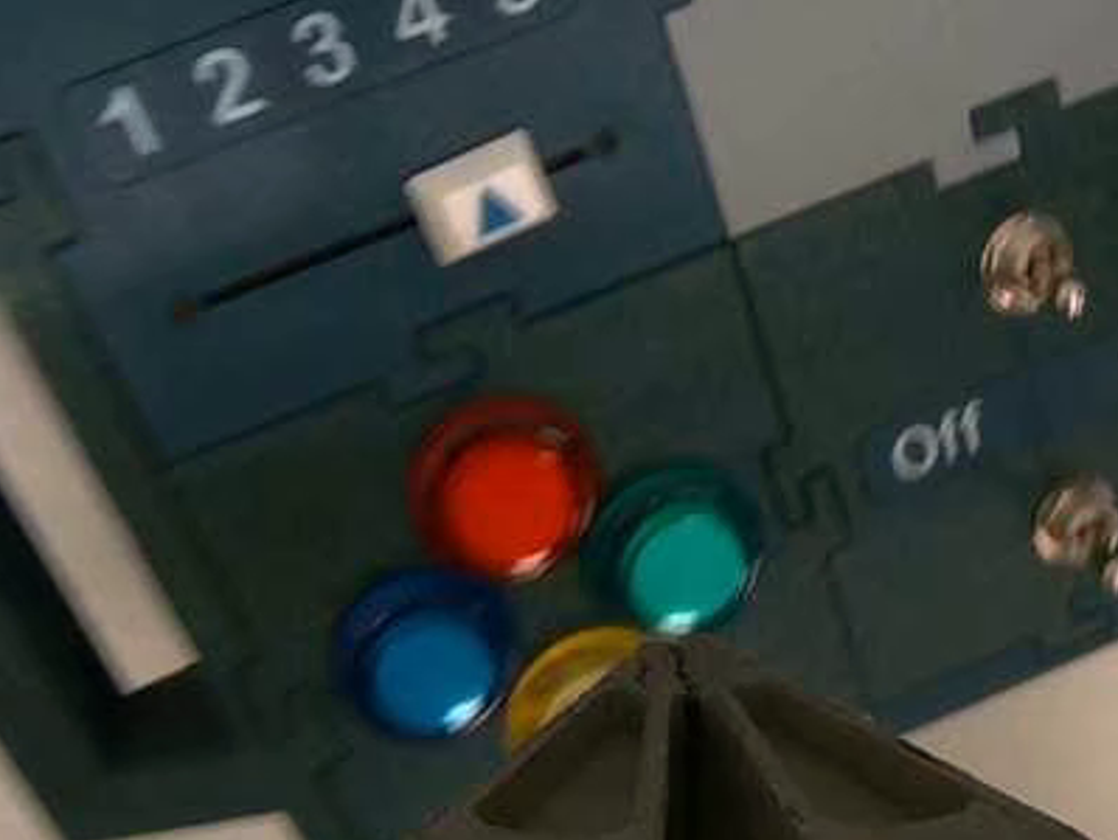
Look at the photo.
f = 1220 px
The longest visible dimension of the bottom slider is 0.8 inches.
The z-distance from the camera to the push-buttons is 7.8 inches.
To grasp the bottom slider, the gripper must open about 0.5 inches.
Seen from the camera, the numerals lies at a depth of 7.0 inches.
